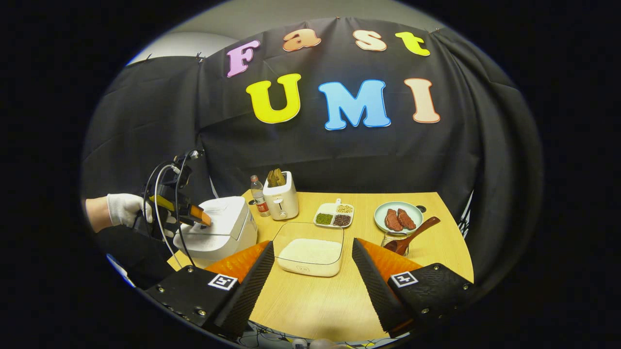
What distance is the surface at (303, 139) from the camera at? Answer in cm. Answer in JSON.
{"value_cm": 80.2}

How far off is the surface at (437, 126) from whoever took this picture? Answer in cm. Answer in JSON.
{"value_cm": 57.3}

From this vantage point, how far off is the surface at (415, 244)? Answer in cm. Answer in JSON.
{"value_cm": 38.6}

